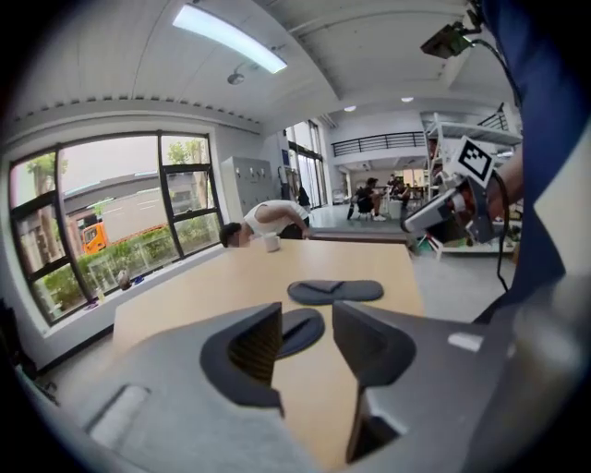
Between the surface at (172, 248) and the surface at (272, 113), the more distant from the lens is the surface at (272, 113).
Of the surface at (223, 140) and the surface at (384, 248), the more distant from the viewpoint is the surface at (223, 140).
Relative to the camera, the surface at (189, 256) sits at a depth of six feet.
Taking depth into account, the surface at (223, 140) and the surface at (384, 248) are ten feet apart.
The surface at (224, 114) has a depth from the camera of six feet.
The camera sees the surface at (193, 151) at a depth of six feet.
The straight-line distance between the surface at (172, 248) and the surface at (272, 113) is ten feet.
